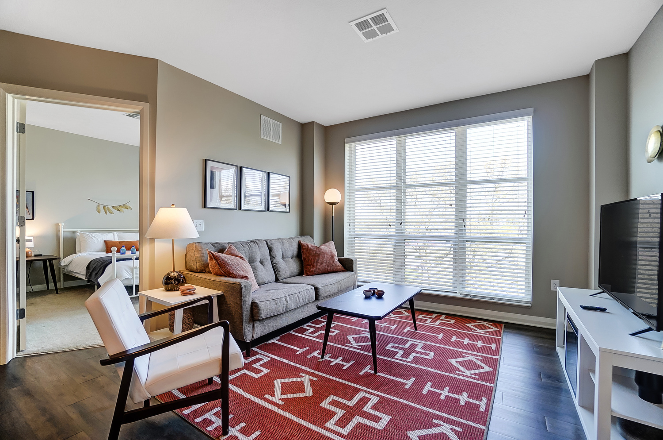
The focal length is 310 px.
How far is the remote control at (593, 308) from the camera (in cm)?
204.3
